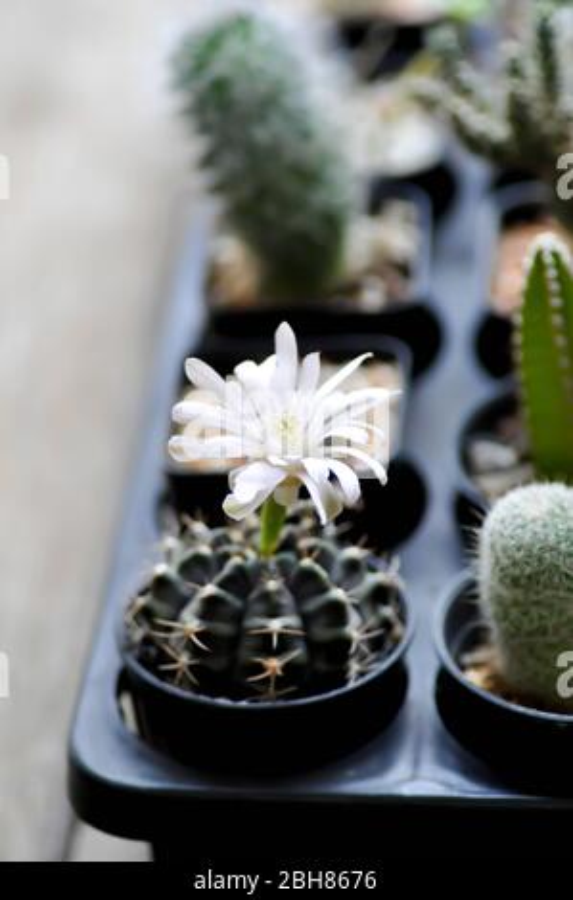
will need to grip the flower stem seen at column 271, row 525, how wide is it
4 millimetres

will need to grip the white cactus flower seen at column 284, row 429, how wide is it
41 millimetres

will need to grip the ribbed cactus seen at column 267, row 150, how wide is it
32 millimetres

Let me know the length of the ribbed cactus seen at column 267, row 150.
72 millimetres

Quick one: the ribbed cactus seen at column 267, row 150 or the pot rim seen at column 273, row 703, which is farther out from the camera?
The ribbed cactus

